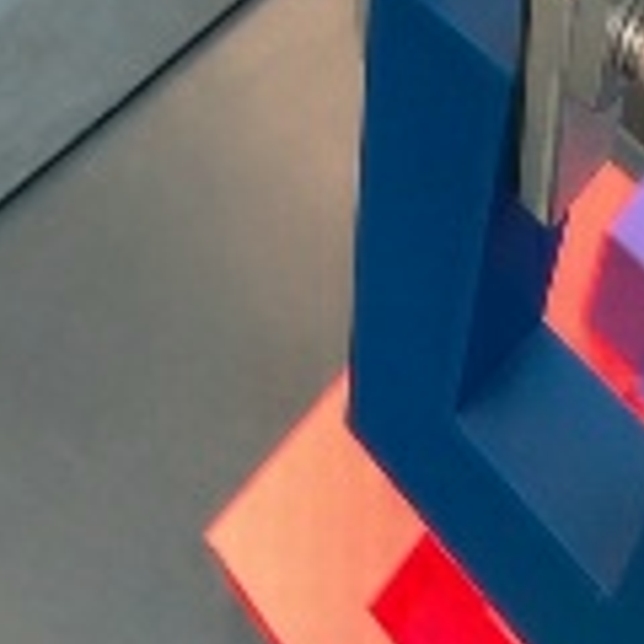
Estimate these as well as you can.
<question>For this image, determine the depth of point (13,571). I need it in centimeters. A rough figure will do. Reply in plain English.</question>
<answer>From where the picture was taken, point (13,571) is about 41 cm away.</answer>
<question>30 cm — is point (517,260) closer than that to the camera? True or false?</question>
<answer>True</answer>
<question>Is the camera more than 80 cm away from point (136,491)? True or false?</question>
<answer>False</answer>
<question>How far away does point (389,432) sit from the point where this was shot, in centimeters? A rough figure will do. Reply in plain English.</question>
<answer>The range from the camera to point (389,432) is 19 cm.</answer>
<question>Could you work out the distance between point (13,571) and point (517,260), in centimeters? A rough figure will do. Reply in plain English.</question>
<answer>The vector from point (13,571) to point (517,260) has a length of 32 cm.</answer>
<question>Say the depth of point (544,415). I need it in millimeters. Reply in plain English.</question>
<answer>The camera sees point (544,415) at a depth of 170 mm.</answer>
